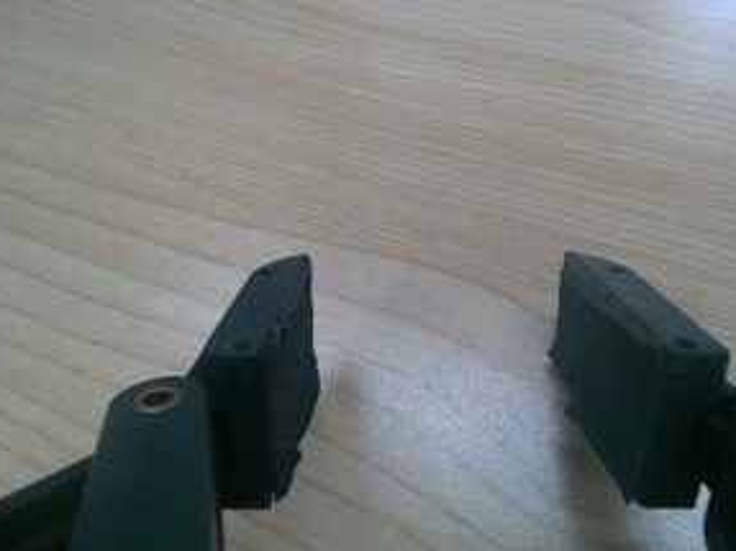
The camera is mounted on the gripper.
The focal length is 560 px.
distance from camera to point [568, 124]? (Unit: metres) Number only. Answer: 0.142
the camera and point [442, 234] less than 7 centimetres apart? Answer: No
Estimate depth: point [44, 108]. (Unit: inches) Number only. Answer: 7.3
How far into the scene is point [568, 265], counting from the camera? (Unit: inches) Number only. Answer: 3.6
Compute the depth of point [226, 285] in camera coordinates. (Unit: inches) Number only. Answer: 5.3
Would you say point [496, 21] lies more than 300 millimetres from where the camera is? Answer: No
